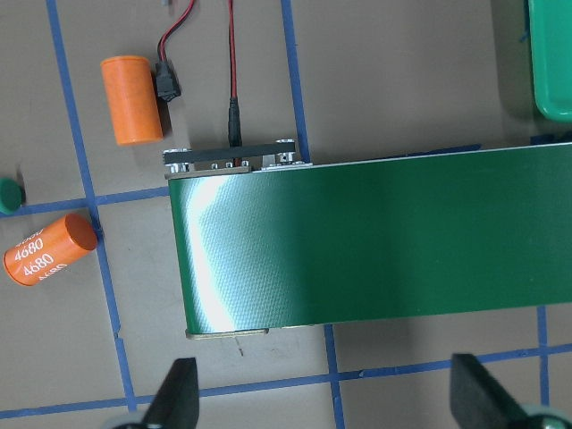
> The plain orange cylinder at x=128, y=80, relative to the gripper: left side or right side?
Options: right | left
left
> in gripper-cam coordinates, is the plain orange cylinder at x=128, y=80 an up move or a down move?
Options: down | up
up
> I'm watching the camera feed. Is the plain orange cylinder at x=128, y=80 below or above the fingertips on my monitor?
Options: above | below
above
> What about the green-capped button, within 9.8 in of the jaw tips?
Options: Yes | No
No
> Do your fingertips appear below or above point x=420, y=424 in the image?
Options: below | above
above
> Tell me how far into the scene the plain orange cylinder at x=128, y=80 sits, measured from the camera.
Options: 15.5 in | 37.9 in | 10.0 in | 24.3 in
15.5 in
